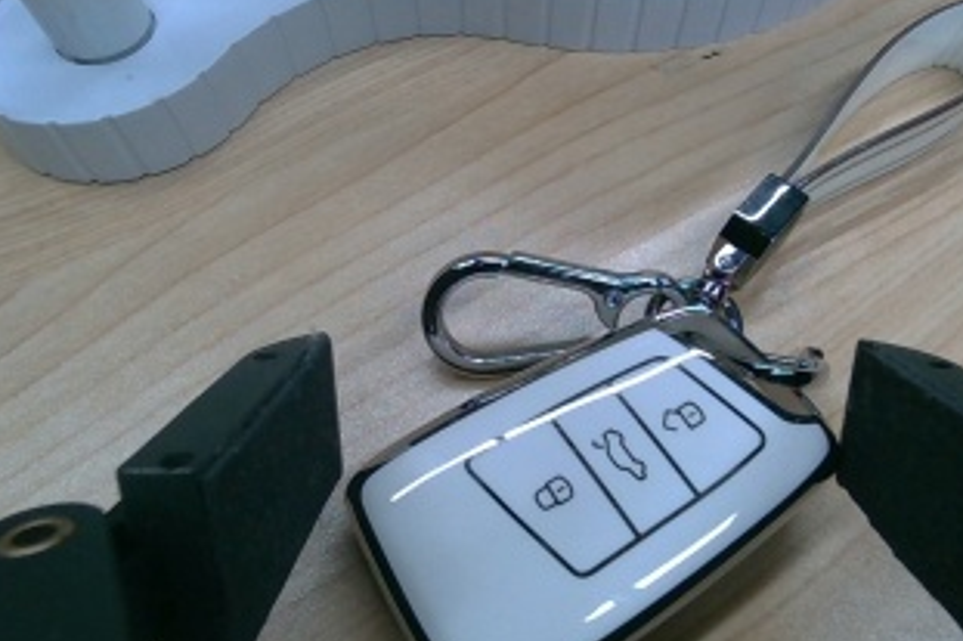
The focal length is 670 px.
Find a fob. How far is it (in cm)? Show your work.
Pixel: (565, 503)
Edges: (400, 620), (758, 377)
Size in the image = sqrt((758 - 400)**2 + (620 - 377)**2) = 433 px
Actual size ~ 6.1 cm
Distance = focal length * actual size / size in the image = 670 * 6.1 / 433 = 9.4 cm
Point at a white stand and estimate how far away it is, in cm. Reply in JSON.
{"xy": [109, 66], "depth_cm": 13.3}
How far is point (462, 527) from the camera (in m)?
0.09
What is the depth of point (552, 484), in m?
0.09
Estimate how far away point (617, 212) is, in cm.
13.6
